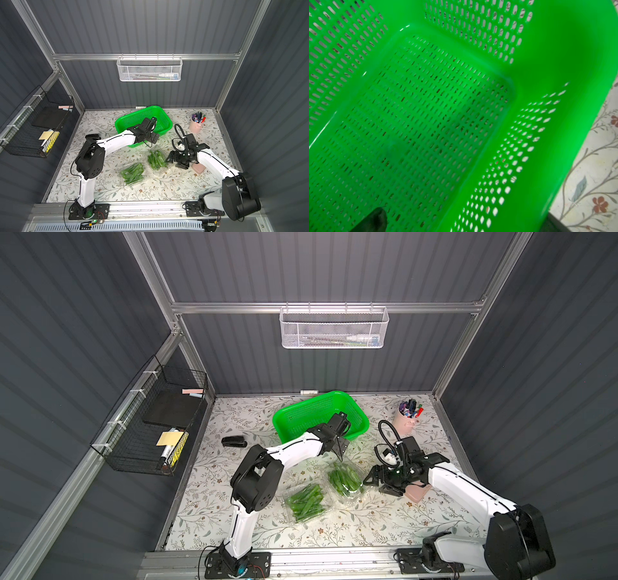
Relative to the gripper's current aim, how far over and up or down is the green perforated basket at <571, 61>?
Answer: 3.3 in to the right, 3.0 in up
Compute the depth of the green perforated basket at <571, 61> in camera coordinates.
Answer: 4.4 in
